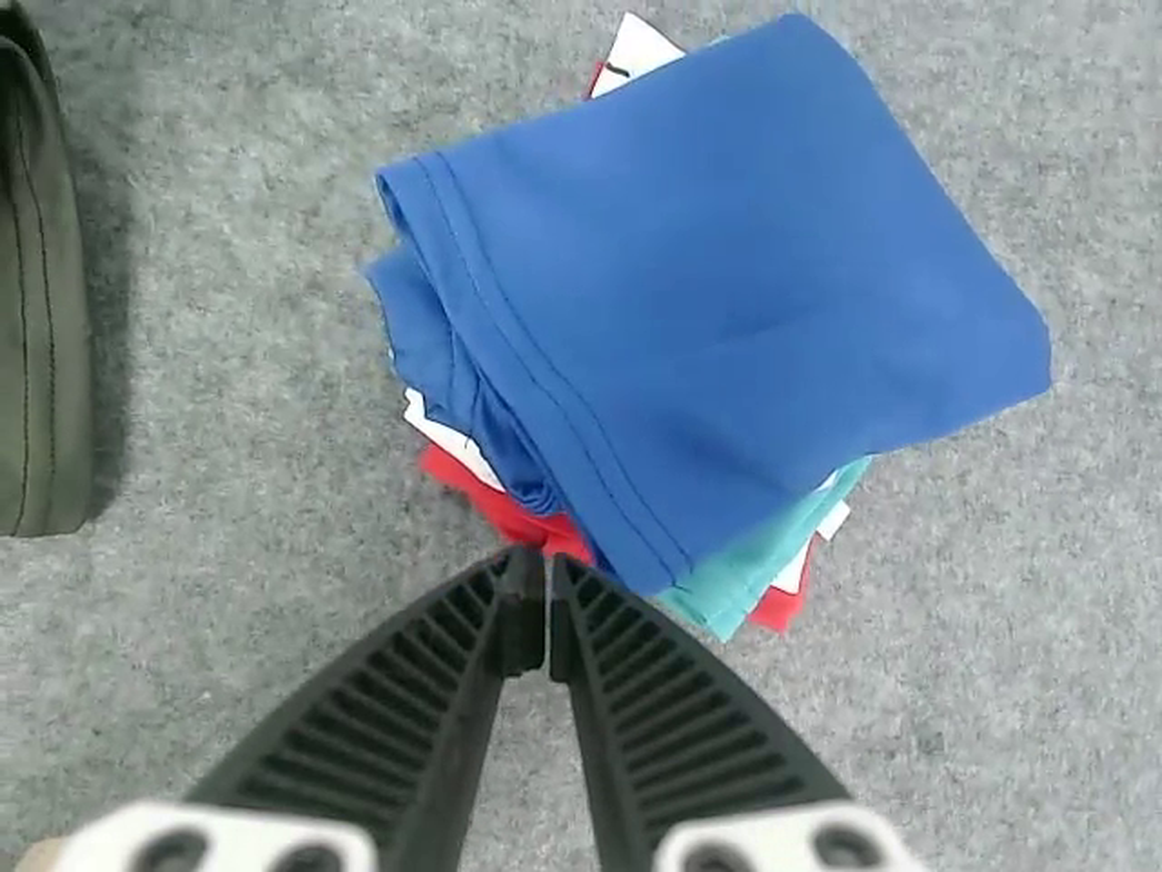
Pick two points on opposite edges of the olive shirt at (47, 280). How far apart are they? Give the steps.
Real span ~ 15.0 cm
Edge pixels: (47, 57), (47, 535)
Apparent span = 535 - 57 = 478 px
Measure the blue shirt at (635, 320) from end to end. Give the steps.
Real span ~ 16.8 cm
Edge pixels: (443, 421), (926, 169)
Apparent span = sqrt((926 - 443)**2 + (421 - 169)**2) = 545 px
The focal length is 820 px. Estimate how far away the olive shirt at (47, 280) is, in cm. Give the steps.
Distance from the camera = focal length * real span / apparent span = 820 * 15.0 / 478 = 25.7 cm
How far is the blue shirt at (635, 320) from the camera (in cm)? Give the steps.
Distance from the camera = focal length * real span / apparent span = 820 * 16.8 / 545 = 25.3 cm
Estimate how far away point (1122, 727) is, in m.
0.372
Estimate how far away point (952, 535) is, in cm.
35.0
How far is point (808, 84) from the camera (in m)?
0.257
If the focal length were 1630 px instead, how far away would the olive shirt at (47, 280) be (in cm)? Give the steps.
Distance from the camera = focal length * real span / apparent span = 1630 * 15.0 / 478 = 51.2 cm
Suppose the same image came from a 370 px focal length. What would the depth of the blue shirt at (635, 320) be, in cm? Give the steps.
Distance from the camera = focal length * real span / apparent span = 370 * 16.8 / 545 = 11.4 cm
